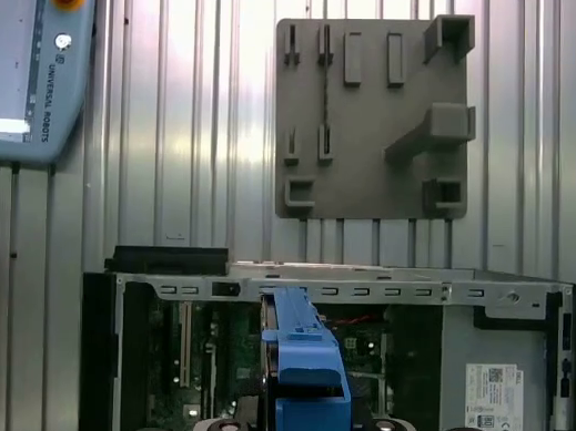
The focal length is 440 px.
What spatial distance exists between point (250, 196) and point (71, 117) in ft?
0.660

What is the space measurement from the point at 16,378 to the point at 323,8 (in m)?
0.535

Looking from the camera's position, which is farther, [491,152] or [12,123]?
[491,152]

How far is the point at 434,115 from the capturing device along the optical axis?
344 millimetres

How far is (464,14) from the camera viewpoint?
0.502m

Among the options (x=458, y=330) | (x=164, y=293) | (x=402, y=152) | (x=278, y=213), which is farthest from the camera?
(x=278, y=213)

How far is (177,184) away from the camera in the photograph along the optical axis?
480 millimetres

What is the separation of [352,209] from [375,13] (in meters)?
0.222

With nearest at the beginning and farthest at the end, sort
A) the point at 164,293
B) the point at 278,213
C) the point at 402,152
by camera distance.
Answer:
the point at 164,293 < the point at 402,152 < the point at 278,213

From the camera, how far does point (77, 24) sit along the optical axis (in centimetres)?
44.4

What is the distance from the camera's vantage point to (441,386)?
1.064 ft

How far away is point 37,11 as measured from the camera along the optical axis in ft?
1.463

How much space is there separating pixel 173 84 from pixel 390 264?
30.9cm

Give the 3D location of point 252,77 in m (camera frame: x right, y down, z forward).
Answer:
(-0.039, -0.153, 0.489)

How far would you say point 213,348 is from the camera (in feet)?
1.483

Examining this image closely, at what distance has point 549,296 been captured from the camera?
318 millimetres

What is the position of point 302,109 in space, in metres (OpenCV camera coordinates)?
(0.015, -0.115, 0.480)

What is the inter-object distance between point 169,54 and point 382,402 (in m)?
0.435

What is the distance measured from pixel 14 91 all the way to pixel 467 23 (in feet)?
1.542

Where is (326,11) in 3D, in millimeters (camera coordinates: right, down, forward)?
(43, -228, 498)

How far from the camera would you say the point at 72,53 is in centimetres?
44.3

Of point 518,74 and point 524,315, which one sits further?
point 518,74

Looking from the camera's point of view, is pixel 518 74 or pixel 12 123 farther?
pixel 518 74
